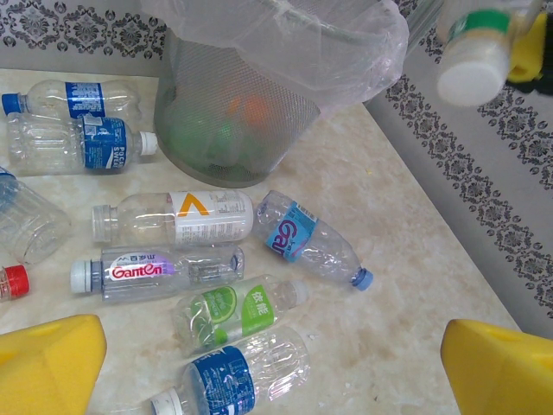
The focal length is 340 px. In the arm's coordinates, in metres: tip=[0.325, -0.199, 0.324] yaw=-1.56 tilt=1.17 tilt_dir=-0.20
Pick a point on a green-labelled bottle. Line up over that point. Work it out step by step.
Green-labelled bottle: pixel (238, 312)
Where the gripper would land: below the image
Error right in the image ≈ 0.079 m
Error up in the image ≈ 0.106 m
Image right, in the arm's axes = (cos(yaw), sin(yaw)) = (cos(-1.56), sin(-1.56)) = (0.011, -1.000)
Image up, in the arm's axes = (-sin(yaw), cos(yaw)) = (1.000, 0.011)
Move = error right × image right + error up × image up = 0.079 × (0.011, -1.000) + 0.106 × (1.000, 0.011) = (0.107, -0.078) m
Goal = tip + move = (0.325, -0.199) + (0.107, -0.078) = (0.432, -0.277) m
Length of the move = √(0.107² + (-0.078)²) = 0.132 m
Lined up before the move (within 0.02 m)? 0.132 ≥ 0.02, so no
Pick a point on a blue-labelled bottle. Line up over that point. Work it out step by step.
Blue-labelled bottle: pixel (234, 376)
Where the gripper would land: below the image
Error right in the image ≈ 0.079 m
Error up in the image ≈ 0.043 m
Image right, in the arm's axes = (cos(yaw), sin(yaw)) = (cos(-1.56), sin(-1.56)) = (0.011, -1.000)
Image up, in the arm's axes = (-sin(yaw), cos(yaw)) = (1.000, 0.011)
Move = error right × image right + error up × image up = 0.079 × (0.011, -1.000) + 0.043 × (1.000, 0.011) = (0.044, -0.079) m
Goal = tip + move = (0.325, -0.199) + (0.044, -0.079) = (0.369, -0.278) m
Length of the move = √(0.044² + (-0.079)²) = 0.090 m
Lined up before the move (within 0.02 m)? 0.090 ≥ 0.02, so no
